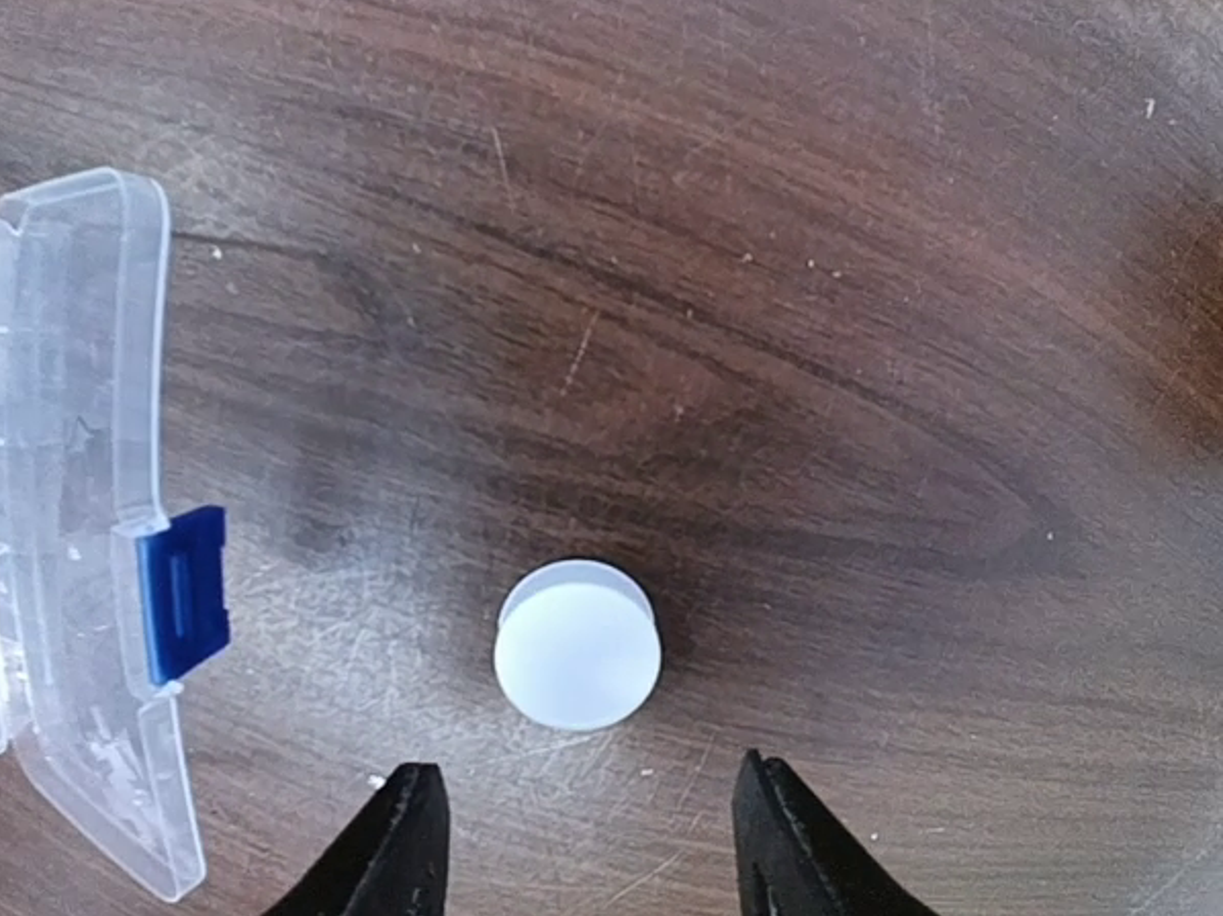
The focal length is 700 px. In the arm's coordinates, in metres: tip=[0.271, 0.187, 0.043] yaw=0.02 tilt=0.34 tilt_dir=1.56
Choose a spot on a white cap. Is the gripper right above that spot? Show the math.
White cap: at (575, 628)
Where the gripper would land: (588, 727)
Gap right in the picture ≈ -0.002 m
Gap up in the picture ≈ 0.019 m
Picture right, in the arm's axes = (cos(yaw), sin(yaw)) = (cos(0.02), sin(0.02)) = (1.000, 0.020)
Picture up, in the arm's axes = (-sin(yaw), cos(yaw)) = (-0.020, 1.000)
Move = gap right × picture right + gap up × picture up = -0.002 × (1.000, 0.020) + 0.019 × (-0.020, 1.000) = (-0.002, 0.019) m
Target = tip + move = (0.271, 0.187) + (-0.002, 0.019) = (0.269, 0.206) m
Distance to move = √((-0.002)² + 0.019²) = 0.019 m
Lined up (within 0.02 m)? 0.019 < 0.02, so yes
